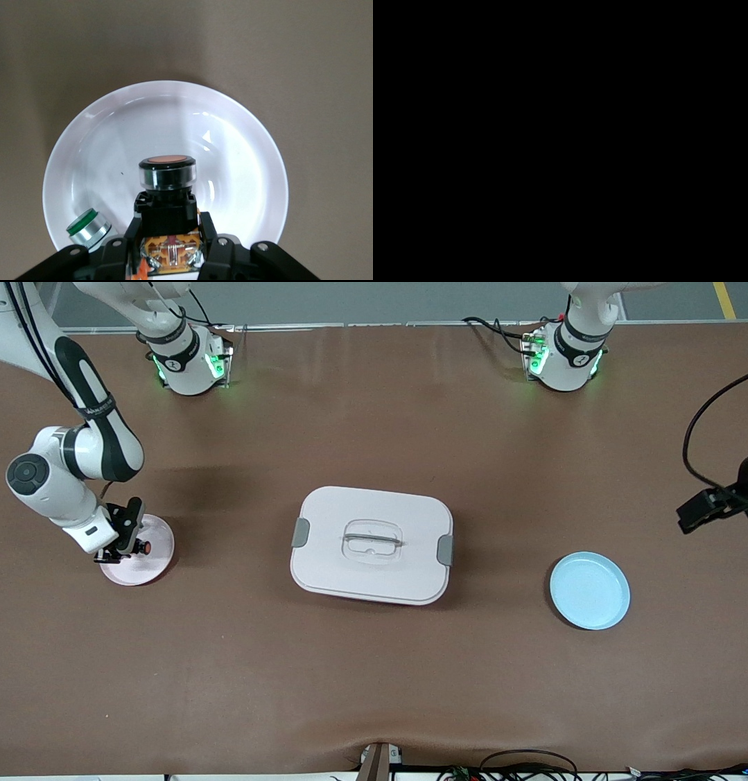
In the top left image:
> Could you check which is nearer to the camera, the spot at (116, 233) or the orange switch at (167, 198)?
The orange switch at (167, 198)
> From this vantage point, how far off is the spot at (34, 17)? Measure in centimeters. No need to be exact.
Around 16 cm
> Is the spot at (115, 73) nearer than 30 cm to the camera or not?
Yes
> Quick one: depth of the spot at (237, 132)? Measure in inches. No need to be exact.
Around 7 in
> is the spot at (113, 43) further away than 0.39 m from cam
No
